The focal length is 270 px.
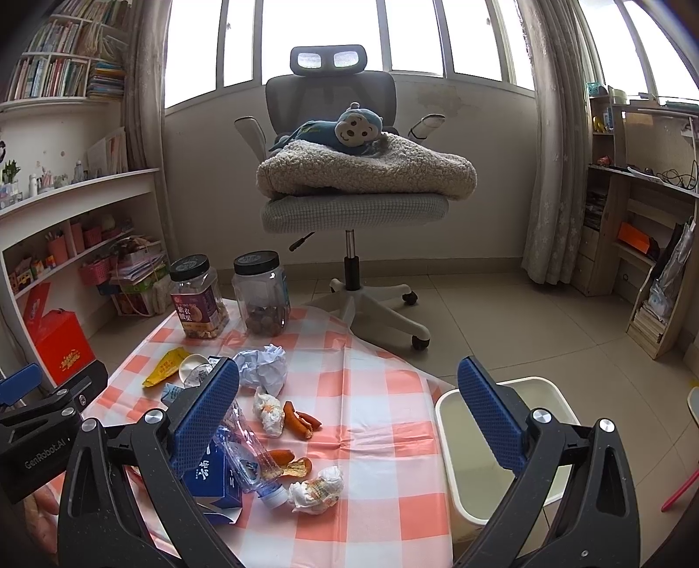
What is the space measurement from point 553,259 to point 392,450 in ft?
4.28

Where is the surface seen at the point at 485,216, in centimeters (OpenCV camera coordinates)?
(73.6, -37.8, 130.1)

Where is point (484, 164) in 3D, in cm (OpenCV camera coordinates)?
(71.0, -63.7, 118.6)

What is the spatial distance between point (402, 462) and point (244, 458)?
19.2 cm

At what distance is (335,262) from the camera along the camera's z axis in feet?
4.67

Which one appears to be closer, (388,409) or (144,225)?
(388,409)

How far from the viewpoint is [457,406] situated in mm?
364

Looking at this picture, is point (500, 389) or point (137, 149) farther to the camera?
point (137, 149)

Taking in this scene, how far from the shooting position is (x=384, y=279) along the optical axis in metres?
1.41

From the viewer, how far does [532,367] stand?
71.3 centimetres

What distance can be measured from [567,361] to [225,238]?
5.516 feet

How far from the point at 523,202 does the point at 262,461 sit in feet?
5.34

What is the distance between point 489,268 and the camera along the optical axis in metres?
1.40

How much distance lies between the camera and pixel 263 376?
1.185 ft

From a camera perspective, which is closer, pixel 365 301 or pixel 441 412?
pixel 441 412

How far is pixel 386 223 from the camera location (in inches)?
23.48

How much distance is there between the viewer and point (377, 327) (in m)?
1.00
